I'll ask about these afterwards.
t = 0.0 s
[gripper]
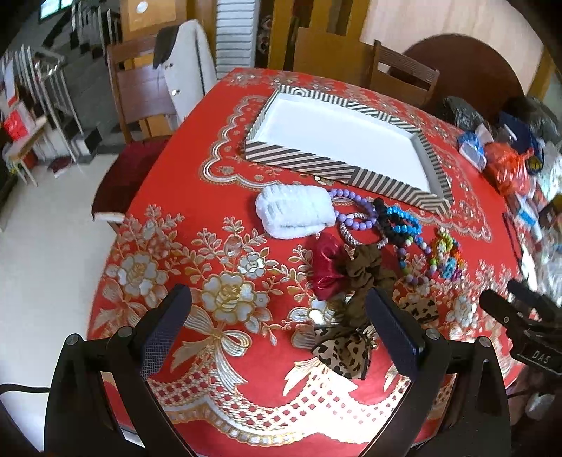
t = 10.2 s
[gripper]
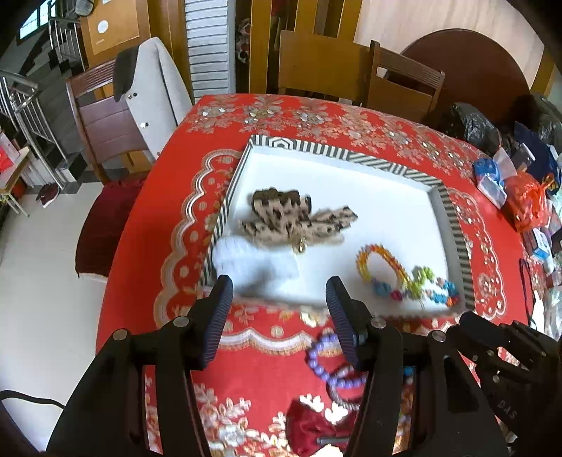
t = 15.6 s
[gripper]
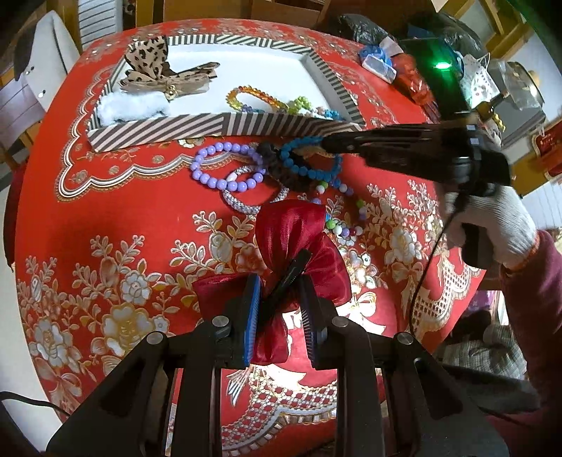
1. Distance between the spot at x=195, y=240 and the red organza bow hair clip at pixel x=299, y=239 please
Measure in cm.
9 centimetres.
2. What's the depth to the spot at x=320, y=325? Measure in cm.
7 centimetres.
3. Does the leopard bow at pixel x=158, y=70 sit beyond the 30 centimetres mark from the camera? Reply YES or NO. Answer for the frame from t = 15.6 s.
NO.
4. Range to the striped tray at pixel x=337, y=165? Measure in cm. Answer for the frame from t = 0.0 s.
26 centimetres.
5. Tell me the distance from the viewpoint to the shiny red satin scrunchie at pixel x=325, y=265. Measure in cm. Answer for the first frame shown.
20 centimetres.
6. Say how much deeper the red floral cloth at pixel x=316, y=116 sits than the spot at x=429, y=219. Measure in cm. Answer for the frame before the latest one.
12 centimetres.
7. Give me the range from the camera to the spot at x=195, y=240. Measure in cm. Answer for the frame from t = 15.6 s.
17 centimetres.
